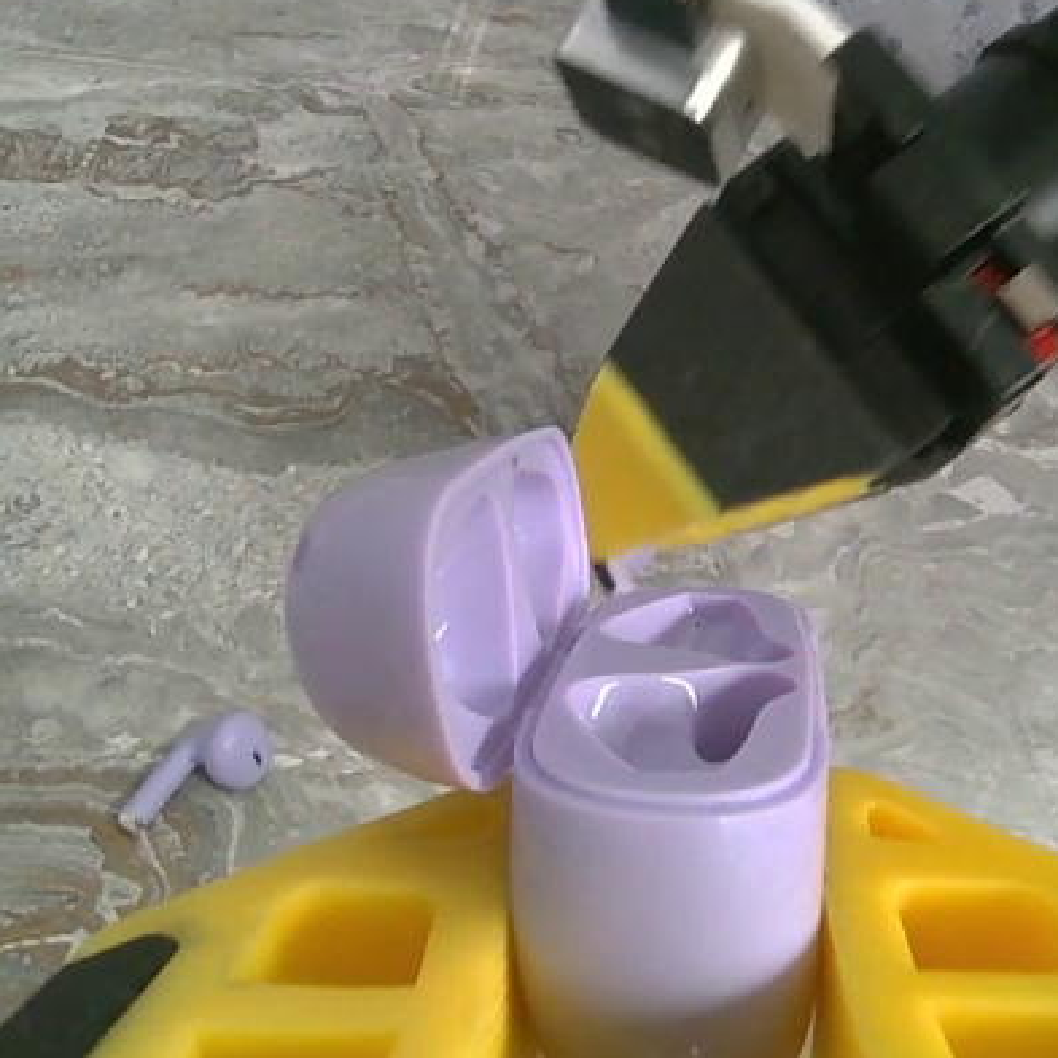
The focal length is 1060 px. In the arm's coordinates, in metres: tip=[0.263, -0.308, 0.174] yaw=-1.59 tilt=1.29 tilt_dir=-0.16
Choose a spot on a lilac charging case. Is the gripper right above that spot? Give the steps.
Lilac charging case: at (666, 846)
Where the gripper would land: (671, 835)
Gap right in the image ≈ -0.013 m
Gap up in the image ≈ -0.015 m
Image right, in the arm's axes = (cos(yaw), sin(yaw)) = (cos(-1.59), sin(-1.59)) = (-0.019, -1.000)
Image up, in the arm's axes = (-sin(yaw), cos(yaw)) = (1.000, -0.019)
Move = gap right × image right + gap up × image up = -0.013 × (-0.019, -1.000) + (-0.015) × (1.000, -0.019) = (-0.015, 0.013) m
Target = tip + move = (0.263, -0.308) + (-0.015, 0.013) = (0.248, -0.295) m
Length of the move = √((-0.015)² + 0.013²) = 0.01985 m
Lined up (within 0.02 m)? 0.01985 < 0.02, so yes
